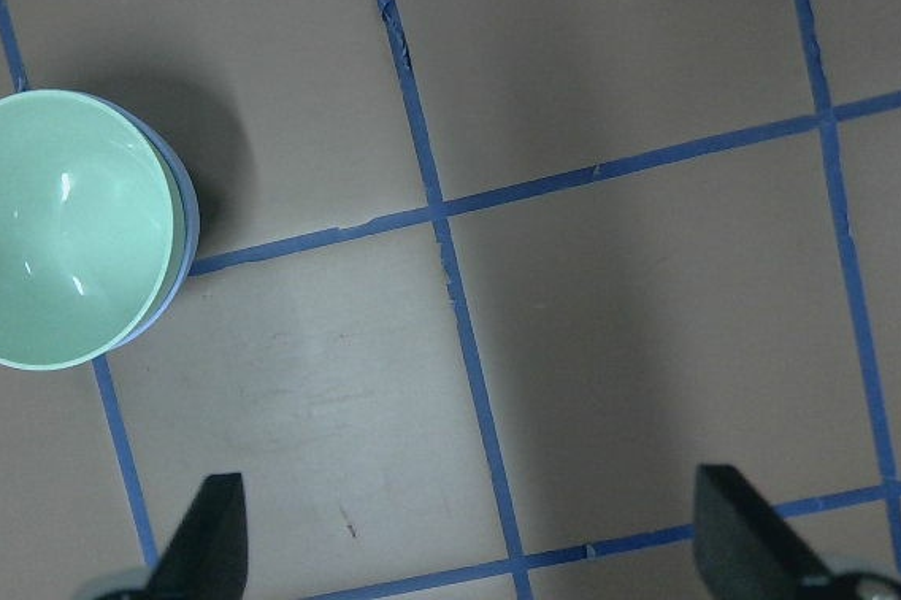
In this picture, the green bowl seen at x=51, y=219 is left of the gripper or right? left
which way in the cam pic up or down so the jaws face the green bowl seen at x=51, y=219 up
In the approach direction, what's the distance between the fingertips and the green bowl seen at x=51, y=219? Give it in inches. 12.2 inches
